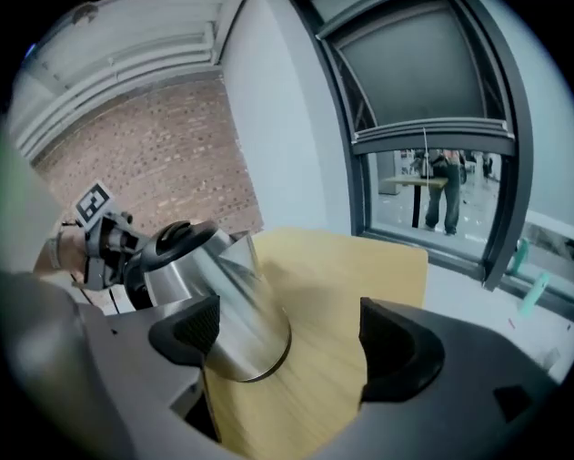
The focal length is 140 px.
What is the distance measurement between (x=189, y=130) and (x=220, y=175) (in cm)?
60.7

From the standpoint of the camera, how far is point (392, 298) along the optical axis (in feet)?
0.658

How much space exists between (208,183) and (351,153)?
1397 mm

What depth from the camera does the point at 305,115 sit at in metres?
0.585

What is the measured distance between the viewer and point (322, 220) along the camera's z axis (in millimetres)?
826

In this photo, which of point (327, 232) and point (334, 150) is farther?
point (334, 150)

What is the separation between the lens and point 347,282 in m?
0.272

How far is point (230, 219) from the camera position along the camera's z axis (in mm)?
1578

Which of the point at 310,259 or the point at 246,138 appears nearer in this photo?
the point at 310,259

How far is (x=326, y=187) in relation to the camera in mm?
731

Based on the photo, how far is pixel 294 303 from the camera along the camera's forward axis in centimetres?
26.1

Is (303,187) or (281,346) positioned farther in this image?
(303,187)

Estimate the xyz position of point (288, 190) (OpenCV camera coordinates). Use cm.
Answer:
(1.3, -29.2, 100.4)

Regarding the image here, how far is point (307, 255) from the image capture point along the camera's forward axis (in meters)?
0.405

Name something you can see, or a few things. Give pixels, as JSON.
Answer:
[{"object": "kettle", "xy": [242, 318]}]

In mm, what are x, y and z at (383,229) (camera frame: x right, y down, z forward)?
(779, -8, 980)

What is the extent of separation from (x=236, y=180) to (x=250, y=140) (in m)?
0.501

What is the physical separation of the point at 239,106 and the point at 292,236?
144.1 cm
